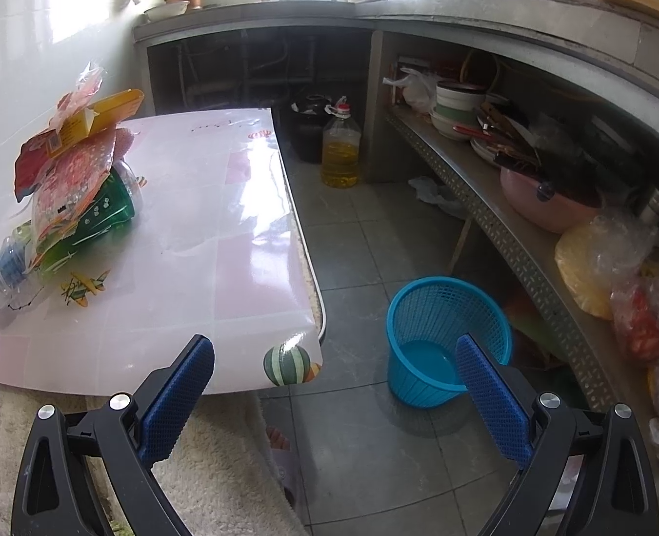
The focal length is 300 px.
What's the depth to the table near [211, 237] (millimetres)? Reply in plain English.
275 mm, roughly.

In this picture, how far from the camera is the perforated metal shelf near [523, 253] (millimetres)? Reply in plain English.
The depth is 452 mm.

What's the camera depth reading for the spot at [224, 185] (millimetres)? Reply in plain English.
About 345 mm from the camera.

